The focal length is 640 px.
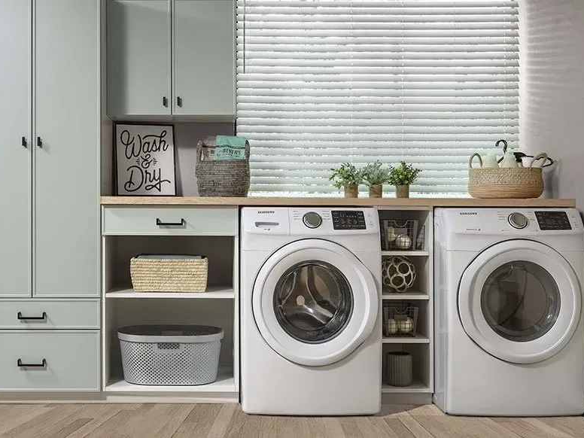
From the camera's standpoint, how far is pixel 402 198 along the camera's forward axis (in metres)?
3.01

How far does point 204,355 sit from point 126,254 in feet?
2.38

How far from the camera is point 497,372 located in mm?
2719

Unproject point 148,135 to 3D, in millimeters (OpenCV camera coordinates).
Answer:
(-748, -438, 3339)

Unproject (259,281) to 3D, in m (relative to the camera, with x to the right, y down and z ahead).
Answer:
(-0.14, 0.26, 2.68)

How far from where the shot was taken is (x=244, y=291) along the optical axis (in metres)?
2.71

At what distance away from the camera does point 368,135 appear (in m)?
3.50

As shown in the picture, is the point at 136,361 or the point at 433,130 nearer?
the point at 136,361

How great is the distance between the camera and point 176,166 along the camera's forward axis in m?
3.37

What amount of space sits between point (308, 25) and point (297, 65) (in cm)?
22

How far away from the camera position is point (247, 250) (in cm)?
271

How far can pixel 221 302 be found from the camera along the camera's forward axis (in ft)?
11.0

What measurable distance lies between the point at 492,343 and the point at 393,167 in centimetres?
116

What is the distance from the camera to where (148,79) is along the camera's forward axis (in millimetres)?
3027

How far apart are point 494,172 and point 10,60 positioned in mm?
2238

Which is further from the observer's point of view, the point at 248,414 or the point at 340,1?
the point at 340,1

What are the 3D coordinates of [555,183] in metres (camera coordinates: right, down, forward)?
(1.26, -0.17, 3.09)

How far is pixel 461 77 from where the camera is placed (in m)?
3.53

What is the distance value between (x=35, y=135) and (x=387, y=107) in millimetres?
1810

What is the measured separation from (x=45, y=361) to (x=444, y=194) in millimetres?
2204
